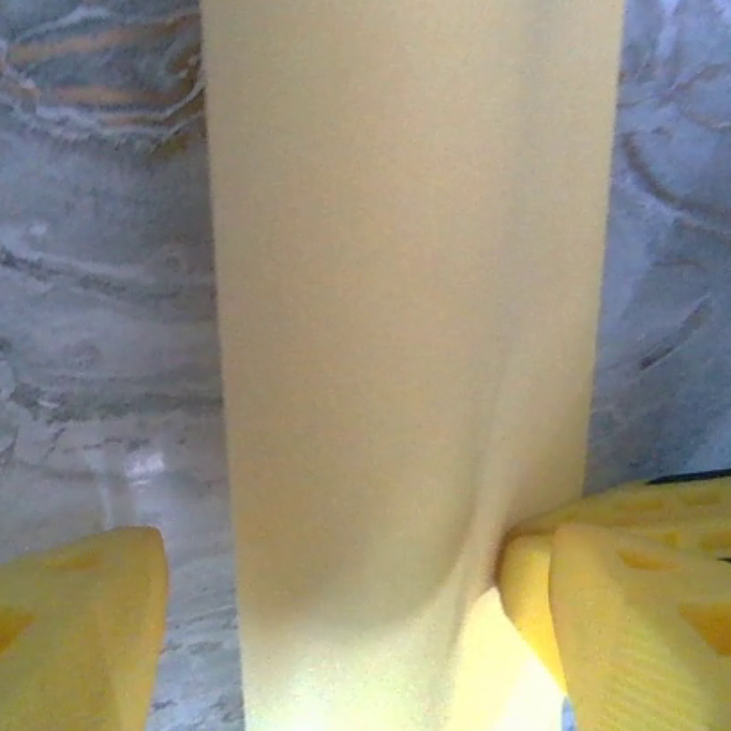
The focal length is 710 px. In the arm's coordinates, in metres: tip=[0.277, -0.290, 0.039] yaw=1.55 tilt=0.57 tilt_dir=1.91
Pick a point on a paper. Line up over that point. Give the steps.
Paper: at (411, 85)
Going straight down, the gripper lands at: (341, 552)
Error right in the image ≈ 0.005 m
Error up in the image ≈ 0.061 m
Image right, in the arm's axes = (cos(yaw), sin(yaw)) = (cos(1.55), sin(1.55)) = (0.021, 1.000)
Image up, in the arm's axes = (-sin(yaw), cos(yaw)) = (-1.000, 0.021)
Move = error right × image right + error up × image up = 0.005 × (0.021, 1.000) + 0.061 × (-1.000, 0.021) = (-0.061, 0.006) m
Goal = tip + move = (0.277, -0.290) + (-0.061, 0.006) = (0.216, -0.284) m
Distance to move = √((-0.061)² + 0.006²) = 0.061 m
Lined up already (within 0.02 m)? 0.061 ≥ 0.02, so no
